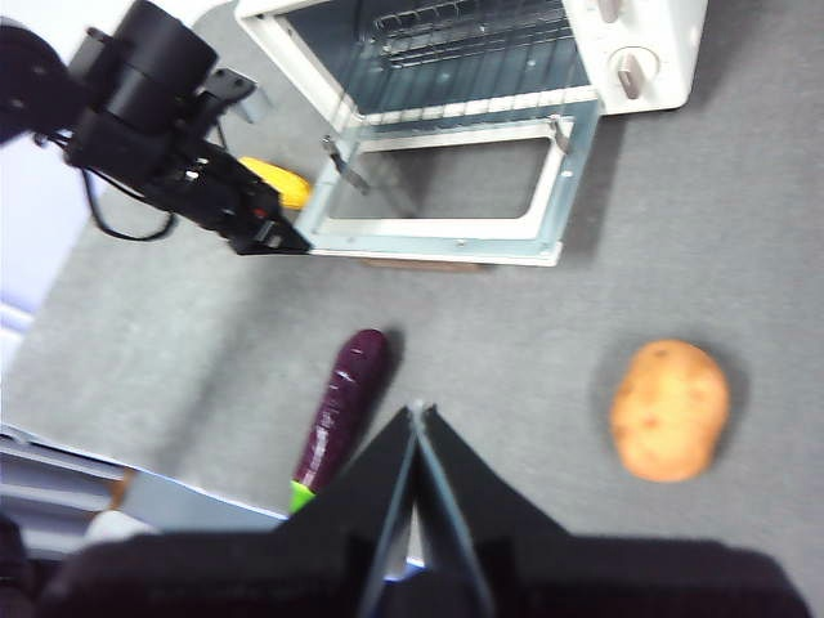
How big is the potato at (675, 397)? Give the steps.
Real span ≈ 9.0 cm
Edge pixels: (640, 478), (697, 348)
Span in pixels = √((697 − 640)² + (478 − 348)²) = 142 px
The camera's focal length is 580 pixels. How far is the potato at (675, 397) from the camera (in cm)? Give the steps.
Depth = focal length × real span / span in pixels = 580 × 9.0 / 142 = 36.8 cm
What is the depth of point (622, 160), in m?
0.51
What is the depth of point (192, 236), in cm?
76.9
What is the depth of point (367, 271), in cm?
59.6
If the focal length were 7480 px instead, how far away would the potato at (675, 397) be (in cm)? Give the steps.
Depth = focal length × real span / span in pixels = 7480 × 9.0 / 142 = 474.1 cm
